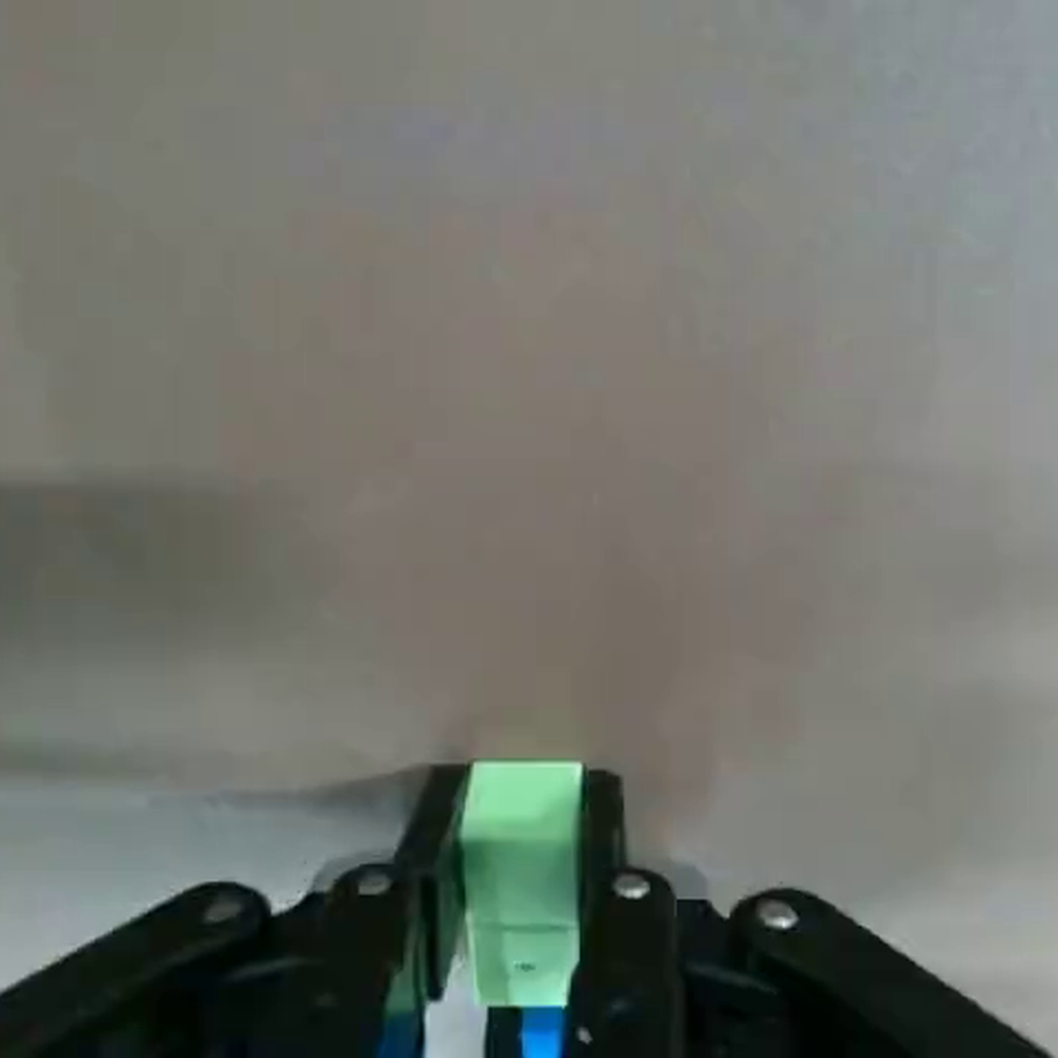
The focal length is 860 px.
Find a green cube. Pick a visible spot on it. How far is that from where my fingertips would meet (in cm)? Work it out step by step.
Where the fingertips would meet: pixel (529, 818), depth ≈ 15.6 cm
Green cube: pixel (525, 873), depth ≈ 13.9 cm
Forward = object depth - fingertip depth = 13.9 - 15.6 = -1.7 cm
Right of the fingertips ≈ 0.0 cm
Down from the fingertips ≈ 0.4 cm
Distance = sqrt(forward^2 + right^2 + down^2) = sqrt((-1.7)^2 + 0.0^2 + 0.4^2) = 1.7 cm
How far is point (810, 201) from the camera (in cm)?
11.6
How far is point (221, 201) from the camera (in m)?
0.116
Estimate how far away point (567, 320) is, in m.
0.122
